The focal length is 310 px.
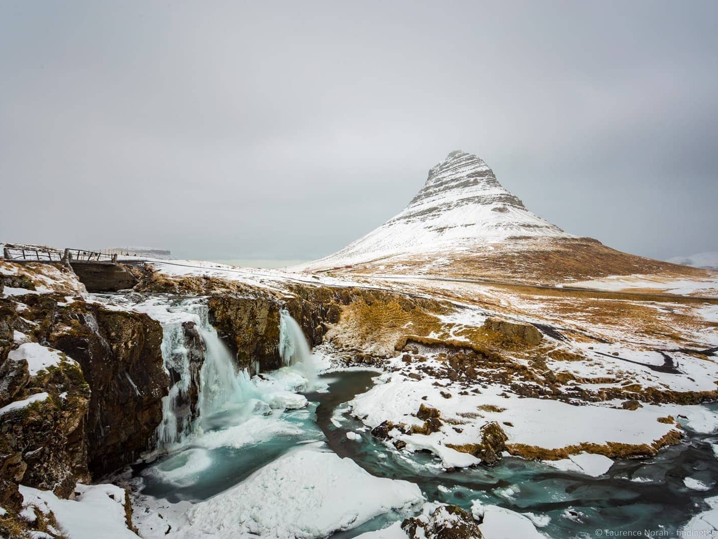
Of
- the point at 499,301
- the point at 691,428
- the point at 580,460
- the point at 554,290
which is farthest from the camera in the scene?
the point at 554,290

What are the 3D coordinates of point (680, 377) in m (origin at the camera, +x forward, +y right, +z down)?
(20.58, 22.06, 7.47)

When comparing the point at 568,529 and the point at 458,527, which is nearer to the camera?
the point at 458,527

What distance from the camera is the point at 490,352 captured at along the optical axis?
23735 mm

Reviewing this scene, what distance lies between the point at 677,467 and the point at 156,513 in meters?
20.6

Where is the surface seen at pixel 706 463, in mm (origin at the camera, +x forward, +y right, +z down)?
(12929, 15007, 8414)

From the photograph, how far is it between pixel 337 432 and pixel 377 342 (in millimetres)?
12996

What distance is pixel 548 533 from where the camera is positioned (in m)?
9.96

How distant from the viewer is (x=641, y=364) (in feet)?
72.9

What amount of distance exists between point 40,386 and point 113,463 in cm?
637

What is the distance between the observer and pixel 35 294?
487 inches

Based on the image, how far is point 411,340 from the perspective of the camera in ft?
90.3

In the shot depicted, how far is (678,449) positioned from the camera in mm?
13910

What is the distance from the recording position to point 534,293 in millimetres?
57145

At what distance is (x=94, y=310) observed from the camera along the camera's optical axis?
1385 centimetres

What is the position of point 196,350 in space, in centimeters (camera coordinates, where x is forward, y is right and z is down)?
(1784, -928, 468)

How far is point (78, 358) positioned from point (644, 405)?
1107 inches

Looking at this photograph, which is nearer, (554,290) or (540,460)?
(540,460)

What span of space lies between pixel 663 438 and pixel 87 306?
27.2 meters

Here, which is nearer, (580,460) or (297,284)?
(580,460)

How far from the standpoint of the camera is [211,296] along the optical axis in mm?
23253

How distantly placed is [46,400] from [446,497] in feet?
43.3

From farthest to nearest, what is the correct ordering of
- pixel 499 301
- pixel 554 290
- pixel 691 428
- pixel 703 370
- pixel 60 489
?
pixel 554 290, pixel 499 301, pixel 703 370, pixel 691 428, pixel 60 489
